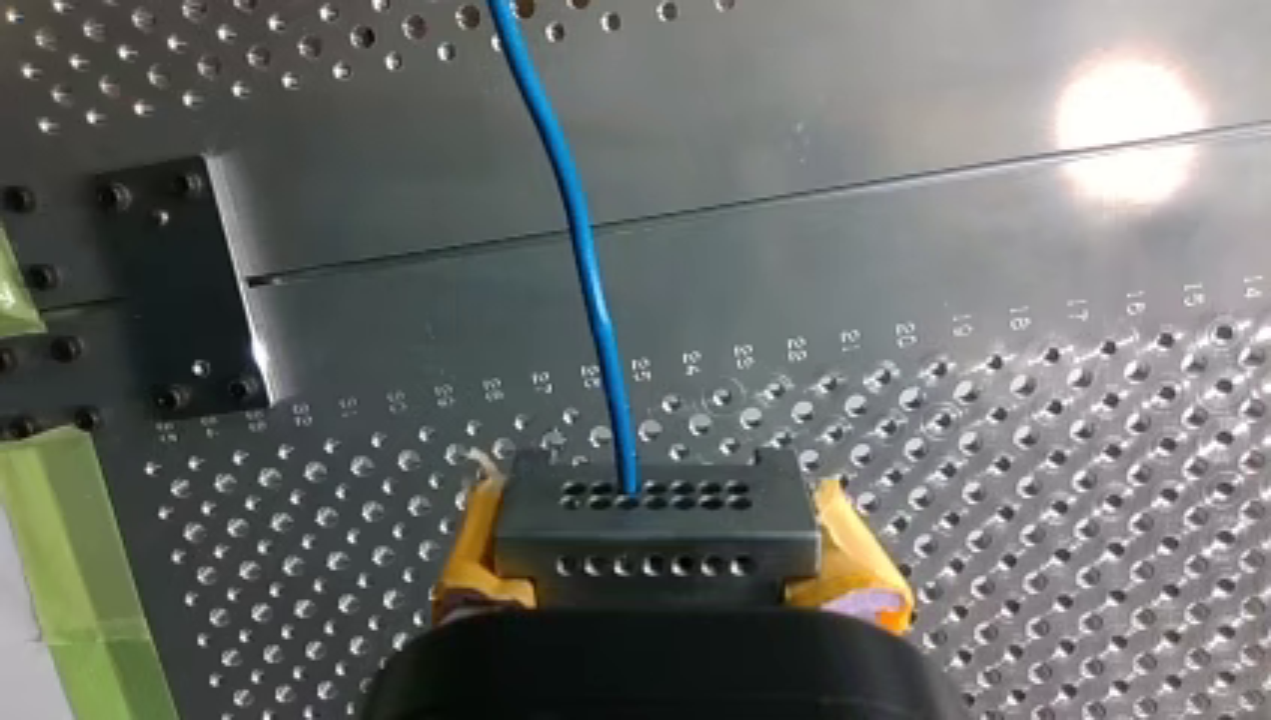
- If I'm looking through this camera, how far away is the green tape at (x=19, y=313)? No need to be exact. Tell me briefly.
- Its depth is about 37 centimeters.
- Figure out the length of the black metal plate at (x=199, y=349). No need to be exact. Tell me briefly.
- Estimated 10 centimeters.
